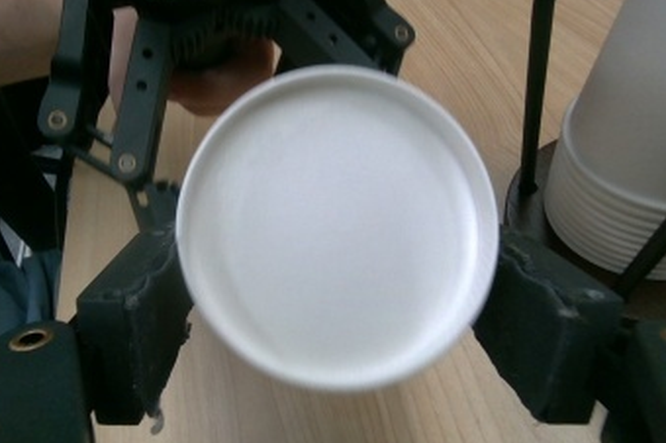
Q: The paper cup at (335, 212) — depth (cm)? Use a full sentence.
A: The range from the camera to the paper cup at (335, 212) is 7.6 cm.
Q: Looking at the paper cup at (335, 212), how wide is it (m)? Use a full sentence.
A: For the paper cup at (335, 212), the width is 0.058 m.
